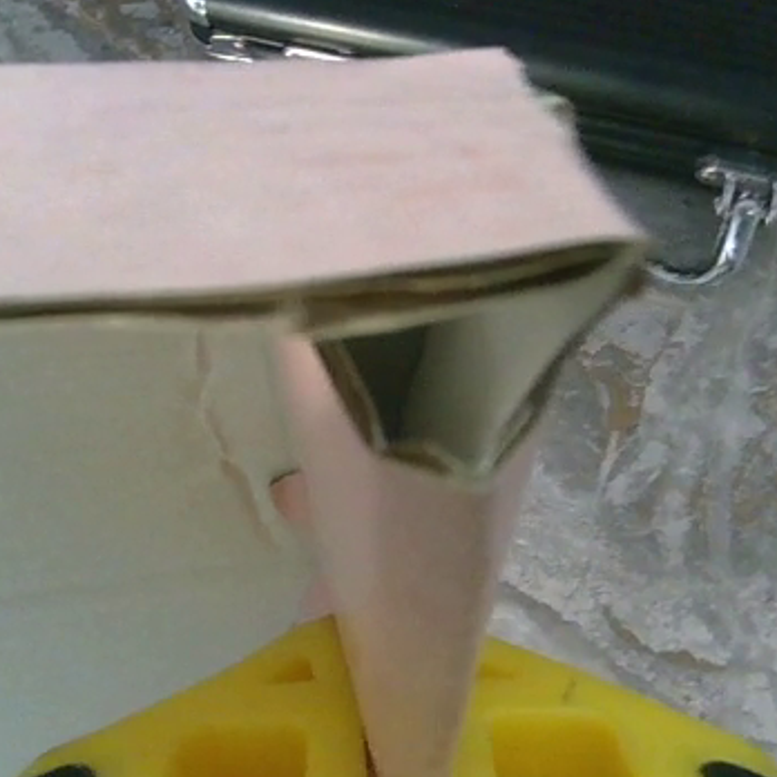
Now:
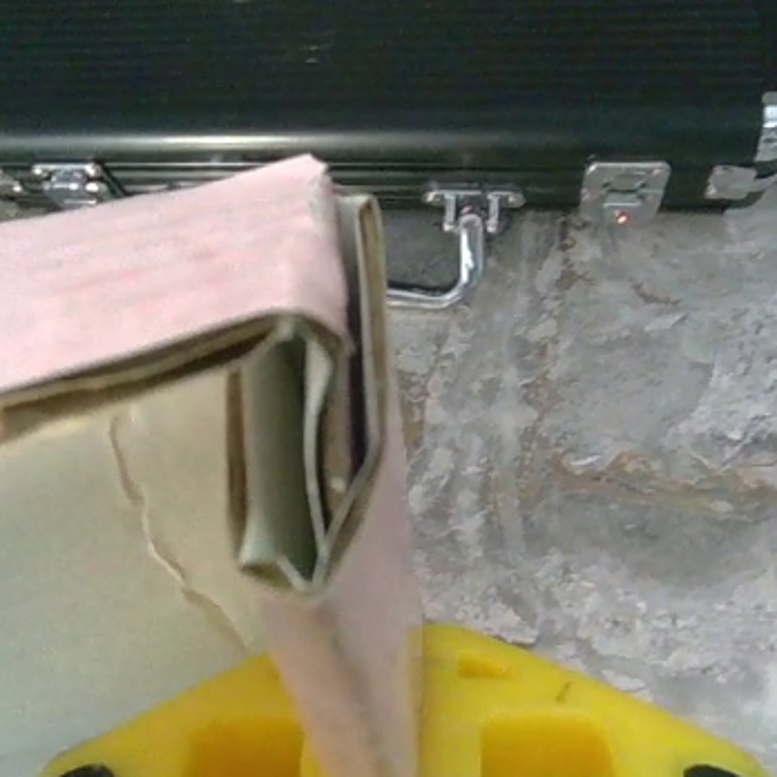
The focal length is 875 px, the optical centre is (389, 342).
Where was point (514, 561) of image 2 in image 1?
[716, 576]
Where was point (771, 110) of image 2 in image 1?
out of view
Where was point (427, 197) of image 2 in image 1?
[702, 172]
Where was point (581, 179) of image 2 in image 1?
out of view
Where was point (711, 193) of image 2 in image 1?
out of view
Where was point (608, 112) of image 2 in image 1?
out of view
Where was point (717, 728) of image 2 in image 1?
out of view
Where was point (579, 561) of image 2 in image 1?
out of view
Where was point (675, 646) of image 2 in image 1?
out of view
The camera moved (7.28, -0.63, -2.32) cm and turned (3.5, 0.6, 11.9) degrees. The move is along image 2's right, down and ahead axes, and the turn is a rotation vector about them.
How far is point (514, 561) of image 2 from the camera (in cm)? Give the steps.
Match in image 1: (716, 576)
Lens distortion: small
With the camera's turn undone = (716, 576) rotated by (-3.5, -0.6, -11.9) degrees = (758, 560)
Shift in x = 758 - 514 = 244 px
Pixels from centre = 758 - 389 = 369 px
Depth = (focal length * move right - pixels from centre * move ahead) / shift = (875 * 7.28 - 369 * (-2.32)) / 244 = (6370 - (-856.08)) / 244 = 7226.08 / 244 = 29.6 cm
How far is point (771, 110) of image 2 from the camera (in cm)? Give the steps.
Match in image 1: out of view, so can't triangulate
Depth ≈ 26.3 cm
